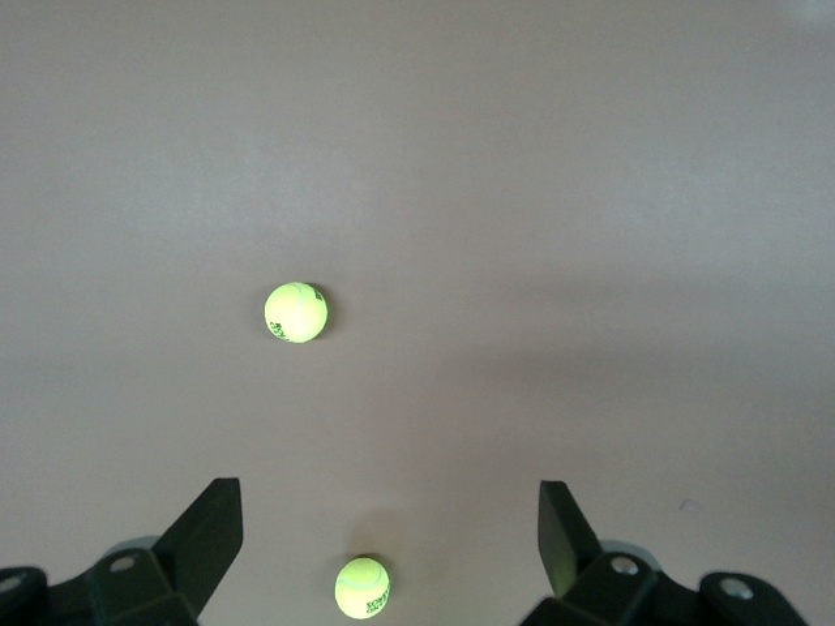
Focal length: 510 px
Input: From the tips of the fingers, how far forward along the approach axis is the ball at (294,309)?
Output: around 38.8 centimetres
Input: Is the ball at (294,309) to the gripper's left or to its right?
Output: left
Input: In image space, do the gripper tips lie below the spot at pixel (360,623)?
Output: no
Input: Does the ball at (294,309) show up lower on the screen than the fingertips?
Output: no
